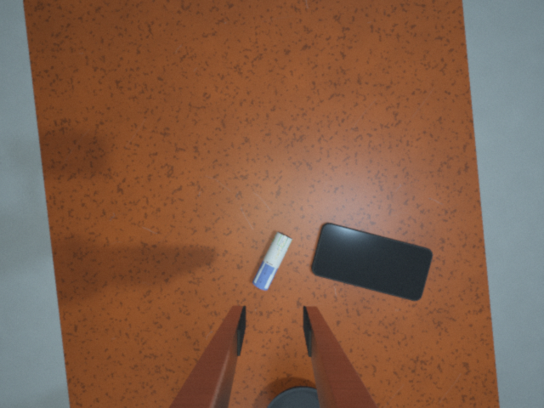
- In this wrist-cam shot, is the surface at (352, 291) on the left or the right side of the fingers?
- Right
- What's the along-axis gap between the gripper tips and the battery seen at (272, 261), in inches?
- About 6.9 in
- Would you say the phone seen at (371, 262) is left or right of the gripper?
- Right
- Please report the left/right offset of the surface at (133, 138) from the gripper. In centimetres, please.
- Left: 17.8 cm
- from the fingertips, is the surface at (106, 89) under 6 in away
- No
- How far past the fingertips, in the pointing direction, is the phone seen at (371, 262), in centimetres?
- About 18.8 cm
